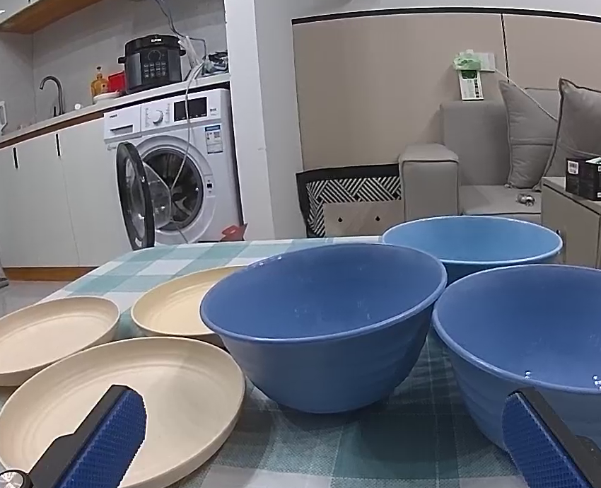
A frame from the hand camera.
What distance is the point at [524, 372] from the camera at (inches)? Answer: Approximately 10.4 inches.
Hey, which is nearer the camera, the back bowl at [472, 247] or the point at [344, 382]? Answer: The point at [344, 382], I think.
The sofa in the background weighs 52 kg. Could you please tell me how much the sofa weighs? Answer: 52 kg
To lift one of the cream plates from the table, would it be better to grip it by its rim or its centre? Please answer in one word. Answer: Rim
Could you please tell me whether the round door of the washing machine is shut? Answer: No, the washing machine's round door is open.
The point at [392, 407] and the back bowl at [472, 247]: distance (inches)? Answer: Around 8.9 inches, point to point.
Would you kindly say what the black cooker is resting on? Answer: The black cooker is on the counter above the washing machine.
